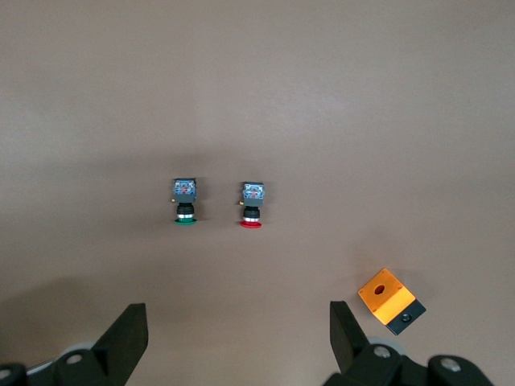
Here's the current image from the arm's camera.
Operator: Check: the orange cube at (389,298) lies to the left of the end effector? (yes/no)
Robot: No
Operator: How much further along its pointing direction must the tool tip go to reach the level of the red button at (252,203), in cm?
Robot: 36.9
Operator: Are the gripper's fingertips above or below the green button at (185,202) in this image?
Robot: Below
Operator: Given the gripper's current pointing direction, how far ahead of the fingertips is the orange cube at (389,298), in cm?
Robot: 34.6
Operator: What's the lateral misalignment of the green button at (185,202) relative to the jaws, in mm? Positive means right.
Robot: -109
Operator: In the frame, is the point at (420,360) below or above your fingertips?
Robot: Below
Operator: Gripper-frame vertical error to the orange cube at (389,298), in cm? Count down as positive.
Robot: 16.0
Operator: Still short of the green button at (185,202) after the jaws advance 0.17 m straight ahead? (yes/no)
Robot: Yes
